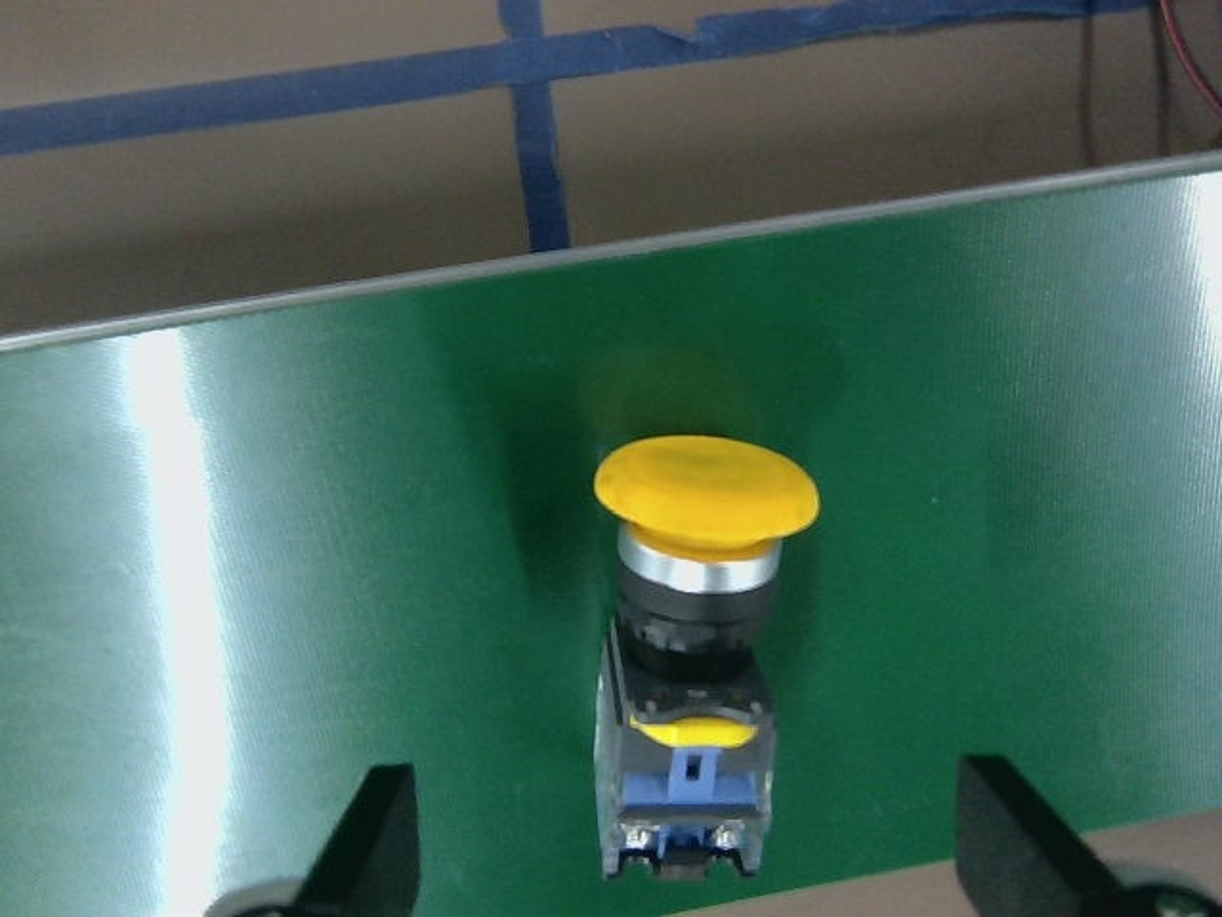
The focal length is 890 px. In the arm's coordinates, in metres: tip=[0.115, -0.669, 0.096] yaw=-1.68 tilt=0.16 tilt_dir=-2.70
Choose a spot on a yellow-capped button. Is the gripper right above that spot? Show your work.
Yellow-capped button: pixel (707, 497)
Spot straight below the gripper: (680, 778)
Error right in the picture: about 0.007 m
Error up in the picture: about 0.050 m
Picture right, in the arm's axes = (cos(yaw), sin(yaw)) = (cos(-1.68), sin(-1.68)) = (-0.109, -0.994)
Picture up, in the arm's axes = (-sin(yaw), cos(yaw)) = (0.994, -0.109)
Move = error right * picture right + error up * picture up = 0.007 * (-0.109, -0.994) + 0.050 * (0.994, -0.109) = (0.049, -0.012) m
Target = tip + move = (0.115, -0.669) + (0.049, -0.012) = (0.164, -0.681) m
Distance to move = sqrt(0.049^2 + (-0.012)^2) = 0.050 m
Lined up (within 0.02 m)? 0.050 >= 0.02, so no
